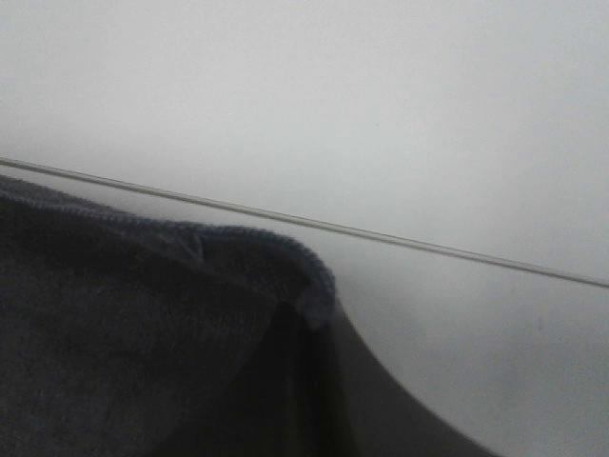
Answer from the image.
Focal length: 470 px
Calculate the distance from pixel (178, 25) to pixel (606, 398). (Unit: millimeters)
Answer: About 216 millimeters, straight-line.
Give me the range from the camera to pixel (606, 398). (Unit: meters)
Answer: The camera is 0.146 meters from pixel (606, 398).
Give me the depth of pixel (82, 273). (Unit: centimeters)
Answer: The camera is 16.8 centimeters from pixel (82, 273).
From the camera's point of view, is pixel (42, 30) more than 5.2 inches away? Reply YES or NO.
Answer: YES
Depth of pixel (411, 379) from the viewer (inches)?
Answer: I'd say 6.1 inches.
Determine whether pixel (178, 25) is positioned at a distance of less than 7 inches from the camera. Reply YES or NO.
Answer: NO
